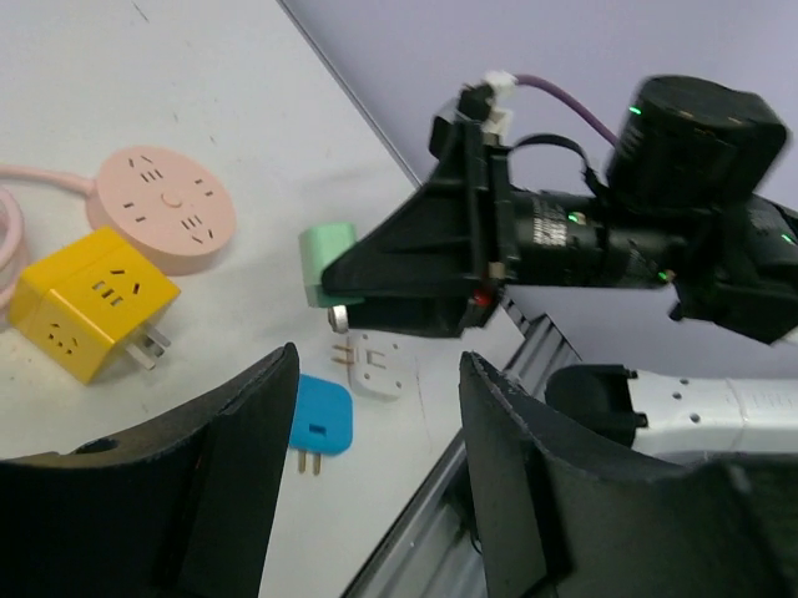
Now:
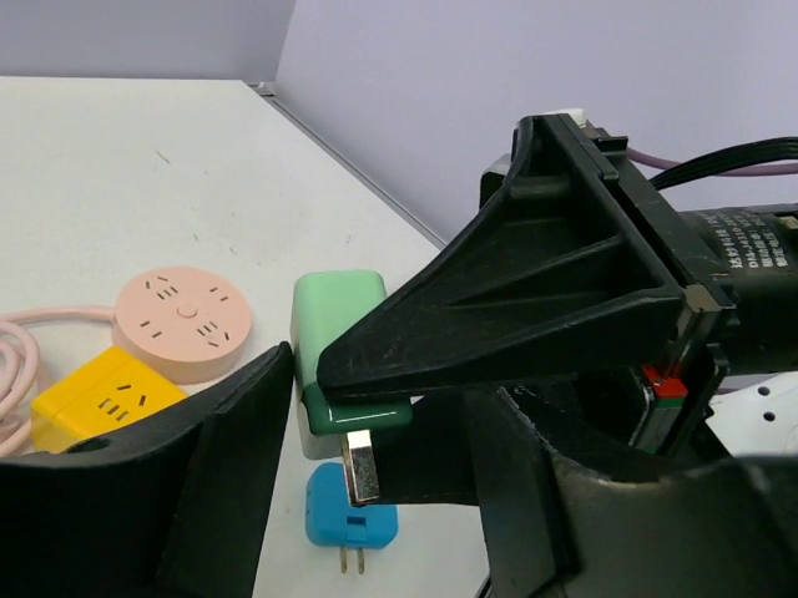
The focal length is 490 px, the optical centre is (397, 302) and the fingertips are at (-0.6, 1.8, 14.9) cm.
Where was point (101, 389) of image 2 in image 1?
[94, 270]
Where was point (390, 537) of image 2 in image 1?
[346, 446]
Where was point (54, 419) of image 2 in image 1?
[46, 294]
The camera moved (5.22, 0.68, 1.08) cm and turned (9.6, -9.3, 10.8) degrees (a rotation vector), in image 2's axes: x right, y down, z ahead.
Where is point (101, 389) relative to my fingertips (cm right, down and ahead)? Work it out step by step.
Same point in image 1: (94, 270)
Lens distortion: small
Without the rotation = (94, 270) rotated by (-9.6, 9.3, -10.8) degrees = (198, 398)
Shift in x = 198 - 101 = 97 px
Pixels from centre = 198 - 397 = -199 px
Depth = (focal length * move right - pixels from centre * move ahead) / shift = (490 * 5.22 - (-199) * 1.08) / 97 = (2557.8 - (-214.92)) / 97 = 2772.72 / 97 = 28.6 cm
Right of the camera: about -17.4 cm
Down from the camera: about 5.2 cm
From the fingertips = (right, down, depth) - fingertips = (-17.4, 5.2, 28.6) - (-0.6, 1.8, 14.9) = (-16.8, 3.4, 13.7) cm
Between the fingers? no
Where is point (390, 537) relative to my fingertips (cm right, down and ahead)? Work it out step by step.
Same point in image 1: (346, 446)
Lens distortion: small
Without the rotation = (346, 446) rotated by (-9.6, 9.3, -10.8) degrees = (463, 541)
Shift in x = 463 - 390 = 73 px
Pixels from centre = 463 - 397 = 66 px
Depth = (focal length * move right - pixels from centre * move ahead) / shift = (490 * 5.22 - 66 * 1.08) / 73 = (2557.8 - 71.28) / 73 = 2486.52 / 73 = 34.1 cm
Right of the camera: about -0.4 cm
Down from the camera: about 16.5 cm
From the fingertips = (right, down, depth) - fingertips = (-0.4, 16.5, 34.1) - (-0.6, 1.8, 14.9) = (0.2, 14.7, 19.2) cm
Between the fingers? no
